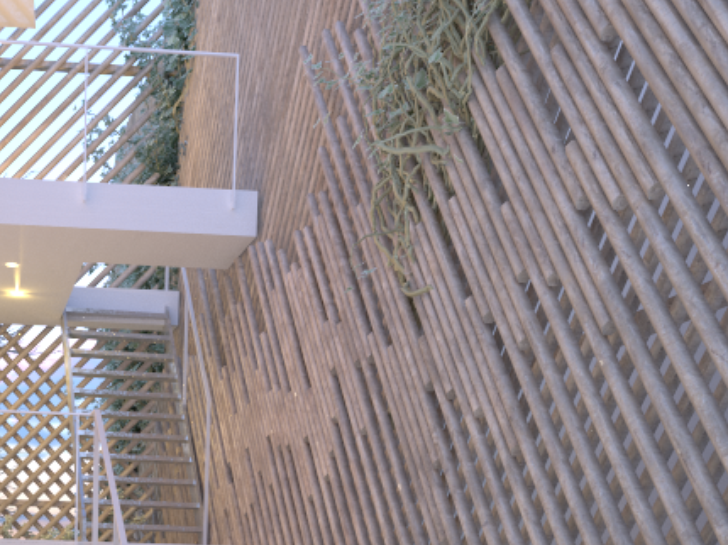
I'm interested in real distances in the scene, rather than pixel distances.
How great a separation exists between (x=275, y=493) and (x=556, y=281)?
216cm

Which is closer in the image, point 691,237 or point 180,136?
point 691,237

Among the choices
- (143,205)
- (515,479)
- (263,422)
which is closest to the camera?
(515,479)

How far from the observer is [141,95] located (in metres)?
7.84

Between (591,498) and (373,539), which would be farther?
(373,539)

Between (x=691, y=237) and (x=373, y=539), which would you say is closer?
(x=691, y=237)

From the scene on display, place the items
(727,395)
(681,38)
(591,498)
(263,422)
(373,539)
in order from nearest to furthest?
(727,395) < (681,38) < (591,498) < (373,539) < (263,422)

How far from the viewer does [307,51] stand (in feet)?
17.1

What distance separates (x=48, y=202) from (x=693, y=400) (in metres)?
3.70

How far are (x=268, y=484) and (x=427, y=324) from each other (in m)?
1.61

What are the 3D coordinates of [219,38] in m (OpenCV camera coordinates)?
(-0.65, -0.95, 6.94)

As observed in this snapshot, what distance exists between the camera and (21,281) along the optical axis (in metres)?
6.52

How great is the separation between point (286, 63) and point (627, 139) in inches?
116

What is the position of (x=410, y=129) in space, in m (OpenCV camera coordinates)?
(0.11, -0.32, 3.99)

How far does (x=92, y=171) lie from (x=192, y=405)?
157cm

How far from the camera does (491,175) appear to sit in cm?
362

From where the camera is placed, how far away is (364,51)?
178 inches

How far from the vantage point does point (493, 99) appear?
3510 millimetres

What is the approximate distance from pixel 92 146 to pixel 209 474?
7.36 feet

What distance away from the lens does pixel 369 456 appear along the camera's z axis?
13.5ft

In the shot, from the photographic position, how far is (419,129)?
366cm

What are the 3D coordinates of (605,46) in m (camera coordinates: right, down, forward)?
(0.44, -0.37, 3.05)

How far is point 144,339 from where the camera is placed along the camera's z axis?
719 centimetres
